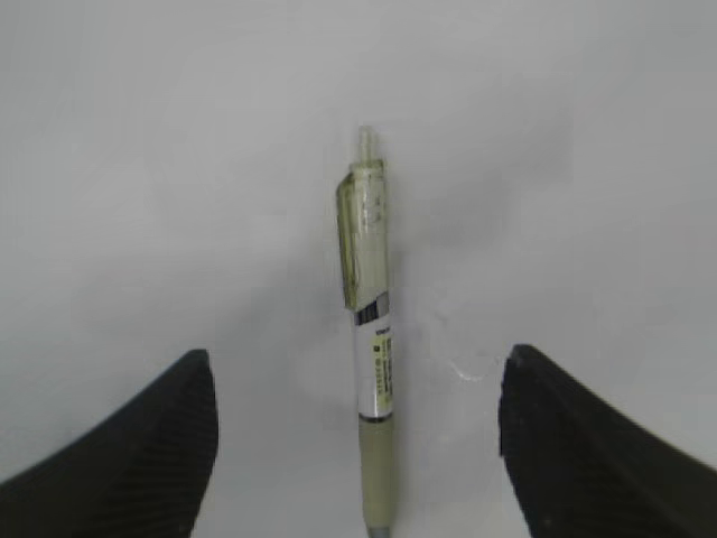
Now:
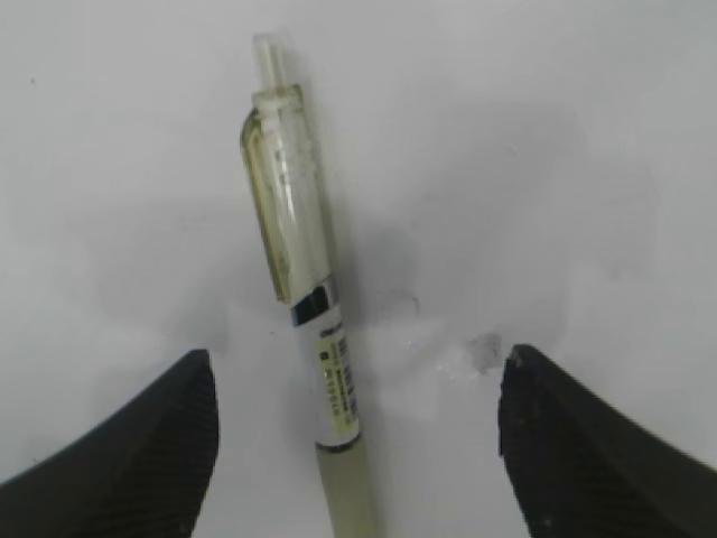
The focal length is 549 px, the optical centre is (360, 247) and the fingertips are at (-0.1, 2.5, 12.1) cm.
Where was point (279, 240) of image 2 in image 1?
[353, 263]
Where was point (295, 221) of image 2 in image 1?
[368, 250]
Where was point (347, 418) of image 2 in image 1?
[386, 397]
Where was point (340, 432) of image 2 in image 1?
[380, 406]
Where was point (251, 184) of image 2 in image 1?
[338, 222]
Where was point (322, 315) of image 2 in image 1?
[377, 320]
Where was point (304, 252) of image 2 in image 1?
[371, 273]
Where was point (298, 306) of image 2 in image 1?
[360, 312]
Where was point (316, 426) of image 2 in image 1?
[361, 401]
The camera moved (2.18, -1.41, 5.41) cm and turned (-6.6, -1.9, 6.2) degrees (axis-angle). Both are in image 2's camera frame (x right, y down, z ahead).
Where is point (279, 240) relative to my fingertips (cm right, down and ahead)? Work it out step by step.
Same point in image 1: (353, 263)
Lens distortion: small
Without the rotation = (353, 263) rotated by (6.6, 1.9, -6.2) degrees = (370, 199)
Parallax in x = 370 − 279 = 91 px
Pixels from centre = 370 − 360 = 10 px
Depth = (focal length × move right − pixels from centre × move ahead) ÷ parallax = (549 × 2.18 − 10 × 5.41) ÷ 91 = (1196.82 − 54.1) ÷ 91 = 1142.72 ÷ 91 = 12.6 cm
Right of the camera = (x − centre x) × depth ÷ focal length = (279 − 360) × 12.6 ÷ 549 = -1.9 cm
Down from the camera = (y − centre y) × depth ÷ focal length = (240 − 247) × 12.6 ÷ 549 = -0.2 cm
Offset = (right, down, depth) − fingertips = (-1.9, -0.2, 12.6) − (-0.1, 2.5, 12.1) = (-1.8, -2.7, 0.5) cm
Is that point where the fingertips would close? no
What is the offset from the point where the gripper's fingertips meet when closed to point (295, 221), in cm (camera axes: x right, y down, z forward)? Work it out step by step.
Same point in image 1: (368, 250)
Lens distortion: small
Without the rotation = (368, 250) rotated by (6.6, 1.9, -6.2) degrees = (383, 185)
Parallax in x = 383 − 295 = 88 px
Pixels from centre = 383 − 360 = 23 px
Depth = (focal length × move right − pixels from centre × move ahead) ÷ parallax = (549 × 2.18 − 23 × 5.41) ÷ 88 = (1196.82 − 124.43) ÷ 88 = 1072.39 ÷ 88 = 12.2 cm
Right of the camera = (x − centre x) × depth ÷ focal length = (295 − 360) × 12.2 ÷ 549 = -1.4 cm
Down from the camera = (y − centre y) × depth ÷ focal length = (221 − 247) × 12.2 ÷ 549 = -0.6 cm
Offset = (right, down, depth) − fingertips = (-1.4, -0.6, 12.2) − (-0.1, 2.5, 12.1) = (-1.3, -3.1, 0.1) cm
Is that point where the fingertips would close? no
